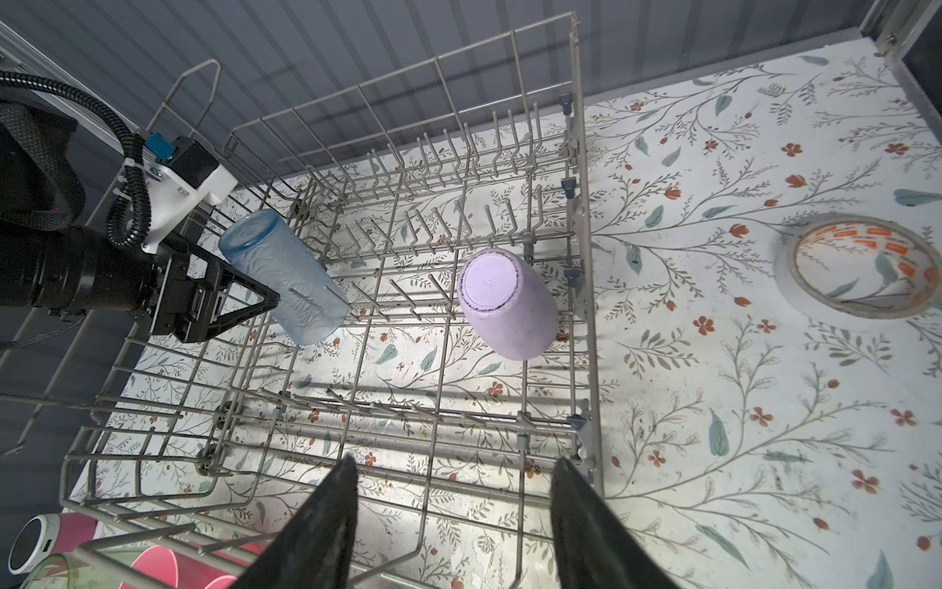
The gripper tips — how far from the lavender cup located at (509, 310)? [cm] No need to be exact. Reply in plain English. Measured from the fingertips, the lavender cup located at (509, 310) is 15 cm away.
Fingertips to the blue cup located at (282, 275): how far? [cm] No need to be exact. Reply in plain English. The gap between the jaw tips and the blue cup located at (282, 275) is about 32 cm.
